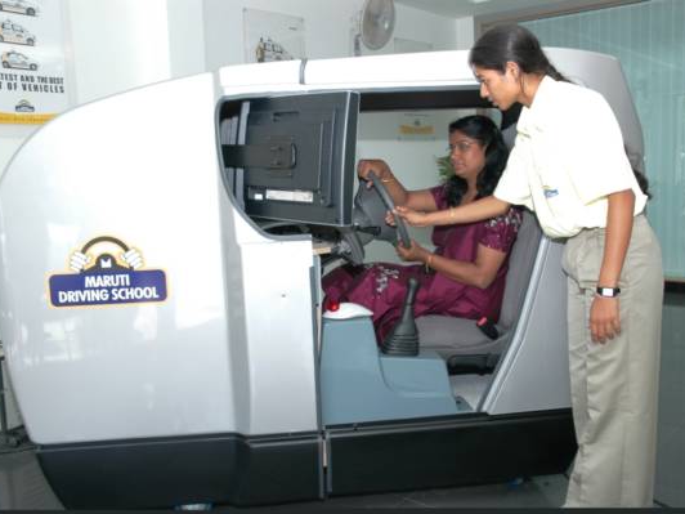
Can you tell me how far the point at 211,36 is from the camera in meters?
4.35

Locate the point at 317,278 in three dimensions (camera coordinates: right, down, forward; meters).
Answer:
(-0.08, 0.07, 1.96)

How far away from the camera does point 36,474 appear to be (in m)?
2.52

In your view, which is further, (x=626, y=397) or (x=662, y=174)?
(x=662, y=174)

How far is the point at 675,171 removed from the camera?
5773 millimetres

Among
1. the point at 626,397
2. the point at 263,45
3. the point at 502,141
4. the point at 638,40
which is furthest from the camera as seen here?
the point at 638,40

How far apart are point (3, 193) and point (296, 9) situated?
145 inches

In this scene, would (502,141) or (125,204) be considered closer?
(125,204)

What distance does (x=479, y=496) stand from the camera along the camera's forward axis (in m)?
2.24

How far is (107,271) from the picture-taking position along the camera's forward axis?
1.86 m

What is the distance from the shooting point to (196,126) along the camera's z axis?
188 centimetres

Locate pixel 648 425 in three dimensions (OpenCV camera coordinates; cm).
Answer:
(84, 47, 177)

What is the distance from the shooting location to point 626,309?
1.71 metres

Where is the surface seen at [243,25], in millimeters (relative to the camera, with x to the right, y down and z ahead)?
(-701, -1650, 4596)

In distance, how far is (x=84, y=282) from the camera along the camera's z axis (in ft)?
6.10

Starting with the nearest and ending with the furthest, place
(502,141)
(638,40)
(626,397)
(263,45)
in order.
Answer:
(626,397) < (502,141) < (263,45) < (638,40)

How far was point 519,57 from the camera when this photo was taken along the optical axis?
1673 mm

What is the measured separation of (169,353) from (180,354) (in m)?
0.03

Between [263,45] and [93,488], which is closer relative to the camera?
[93,488]

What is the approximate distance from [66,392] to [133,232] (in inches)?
20.1

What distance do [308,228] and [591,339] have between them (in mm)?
1073

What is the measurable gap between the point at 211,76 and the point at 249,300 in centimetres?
67

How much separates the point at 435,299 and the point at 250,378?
0.88m
